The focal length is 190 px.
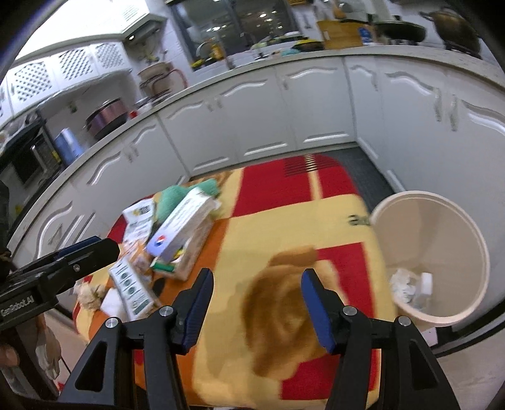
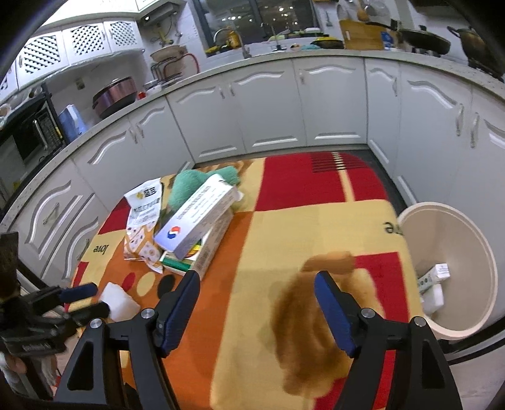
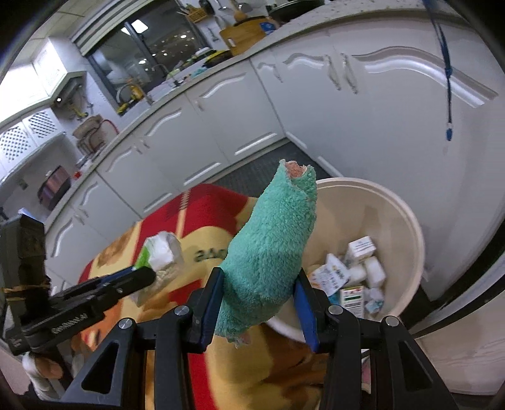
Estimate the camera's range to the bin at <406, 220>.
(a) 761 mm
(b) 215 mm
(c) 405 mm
(b) 215 mm

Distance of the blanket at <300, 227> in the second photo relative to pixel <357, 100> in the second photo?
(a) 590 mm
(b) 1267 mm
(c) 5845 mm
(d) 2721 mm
(b) 1267 mm

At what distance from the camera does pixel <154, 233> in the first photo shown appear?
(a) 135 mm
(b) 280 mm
(b) 280 mm

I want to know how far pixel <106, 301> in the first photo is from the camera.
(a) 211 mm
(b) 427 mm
(a) 211 mm

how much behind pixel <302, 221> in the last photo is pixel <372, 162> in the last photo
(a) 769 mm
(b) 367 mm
(b) 367 mm

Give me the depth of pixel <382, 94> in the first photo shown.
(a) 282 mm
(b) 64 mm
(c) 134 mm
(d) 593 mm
(d) 593 mm

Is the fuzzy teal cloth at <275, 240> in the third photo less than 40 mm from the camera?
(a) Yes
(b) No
(b) No

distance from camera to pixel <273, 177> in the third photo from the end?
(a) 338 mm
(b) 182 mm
(a) 338 mm

